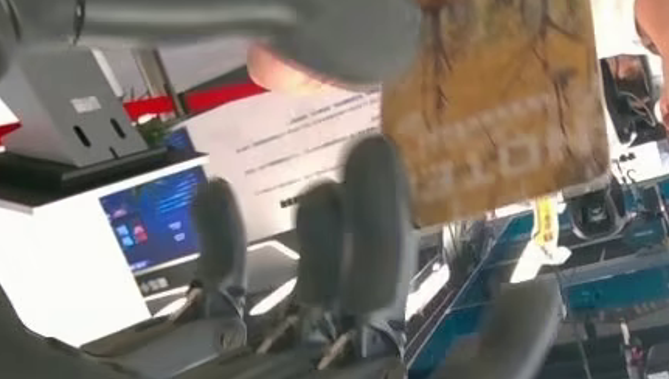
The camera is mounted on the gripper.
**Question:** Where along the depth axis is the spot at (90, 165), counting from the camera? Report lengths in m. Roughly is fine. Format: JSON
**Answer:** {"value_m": 1.5}

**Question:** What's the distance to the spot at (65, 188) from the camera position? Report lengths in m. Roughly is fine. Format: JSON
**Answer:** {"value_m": 1.4}

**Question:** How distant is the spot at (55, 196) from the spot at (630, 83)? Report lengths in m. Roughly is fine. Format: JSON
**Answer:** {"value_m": 1.5}

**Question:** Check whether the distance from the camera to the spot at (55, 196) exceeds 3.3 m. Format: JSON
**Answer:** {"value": false}

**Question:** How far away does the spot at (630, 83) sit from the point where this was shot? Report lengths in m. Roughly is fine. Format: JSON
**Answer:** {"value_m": 1.8}

